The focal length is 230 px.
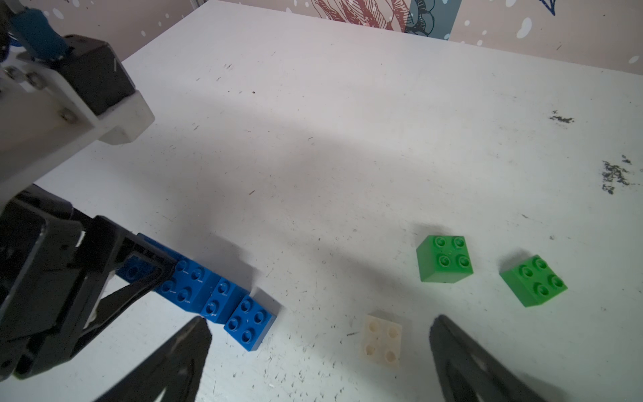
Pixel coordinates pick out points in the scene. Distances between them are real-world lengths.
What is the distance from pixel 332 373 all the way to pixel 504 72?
0.477 metres

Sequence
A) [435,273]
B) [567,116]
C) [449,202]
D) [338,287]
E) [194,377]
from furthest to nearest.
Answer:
[567,116]
[449,202]
[338,287]
[435,273]
[194,377]

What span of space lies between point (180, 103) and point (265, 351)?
0.387 metres

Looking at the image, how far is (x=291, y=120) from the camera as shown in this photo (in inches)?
13.78

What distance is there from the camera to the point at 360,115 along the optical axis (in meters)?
0.345

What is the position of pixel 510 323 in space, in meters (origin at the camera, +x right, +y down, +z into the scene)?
(0.173, 0.106, 0.204)

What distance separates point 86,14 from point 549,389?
0.855 m

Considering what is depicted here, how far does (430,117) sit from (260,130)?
0.838 ft

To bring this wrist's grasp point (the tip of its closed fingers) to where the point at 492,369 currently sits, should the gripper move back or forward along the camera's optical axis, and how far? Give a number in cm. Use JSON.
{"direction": "back", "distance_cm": 2.9}

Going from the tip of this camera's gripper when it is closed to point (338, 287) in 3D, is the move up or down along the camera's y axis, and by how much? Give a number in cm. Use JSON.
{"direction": "down", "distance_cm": 3.4}

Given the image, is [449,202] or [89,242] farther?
[449,202]

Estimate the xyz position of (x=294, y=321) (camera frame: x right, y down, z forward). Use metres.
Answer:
(-0.025, 0.110, 0.216)

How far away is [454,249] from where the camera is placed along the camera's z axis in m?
0.201

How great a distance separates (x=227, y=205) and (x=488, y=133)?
0.363 metres

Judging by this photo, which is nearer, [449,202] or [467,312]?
[467,312]

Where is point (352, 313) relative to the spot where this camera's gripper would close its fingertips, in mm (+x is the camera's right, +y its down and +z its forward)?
(31, 52, 121)

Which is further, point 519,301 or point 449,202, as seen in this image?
point 449,202

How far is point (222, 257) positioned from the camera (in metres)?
0.251

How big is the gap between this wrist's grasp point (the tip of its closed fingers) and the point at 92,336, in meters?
0.127

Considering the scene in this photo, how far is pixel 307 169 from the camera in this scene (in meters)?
0.302

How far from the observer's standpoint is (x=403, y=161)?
298 millimetres

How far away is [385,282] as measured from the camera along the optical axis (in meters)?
0.228

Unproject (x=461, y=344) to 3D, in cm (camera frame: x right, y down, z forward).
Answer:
(4.8, 4.6, 7.7)

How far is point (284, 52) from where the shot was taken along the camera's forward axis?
0.445 metres

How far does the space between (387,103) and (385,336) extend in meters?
0.302

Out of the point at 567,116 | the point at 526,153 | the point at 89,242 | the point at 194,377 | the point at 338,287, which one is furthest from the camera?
the point at 567,116

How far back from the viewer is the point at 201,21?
0.534m
